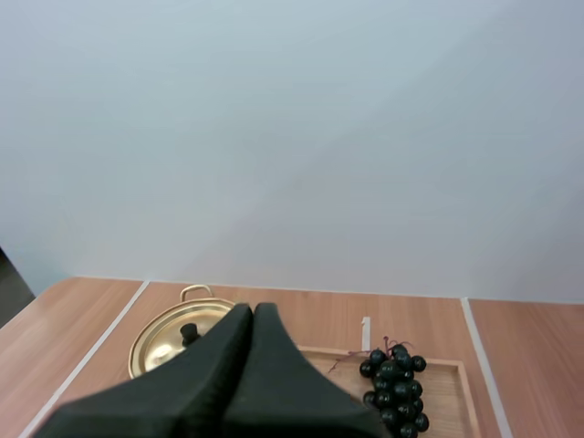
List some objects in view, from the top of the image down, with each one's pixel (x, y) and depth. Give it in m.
- gold metal pot lid: [161, 340], 0.498 m
- black grape bunch: [396, 394], 0.406 m
- wooden tray: [449, 407], 0.436 m

